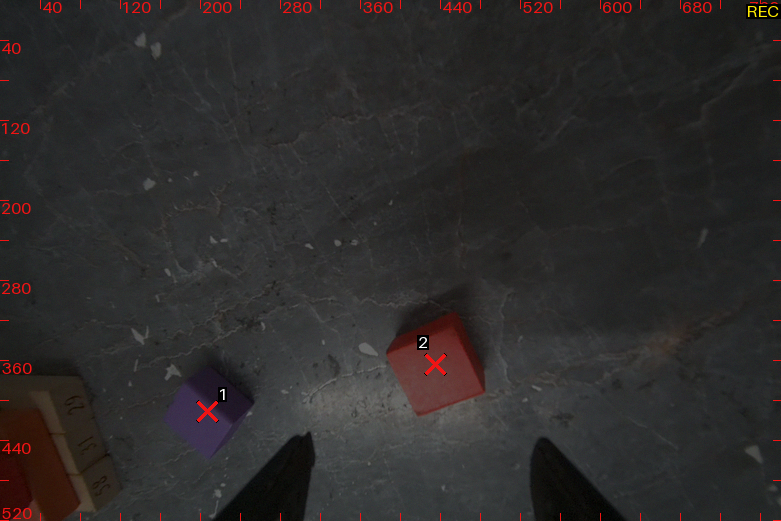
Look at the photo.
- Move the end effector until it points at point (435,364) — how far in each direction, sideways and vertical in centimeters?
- Right by 0.7 centimetres and up by 0.5 centimetres
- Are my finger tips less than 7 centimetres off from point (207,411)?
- No
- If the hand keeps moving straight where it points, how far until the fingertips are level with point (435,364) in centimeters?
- 3.0 centimetres
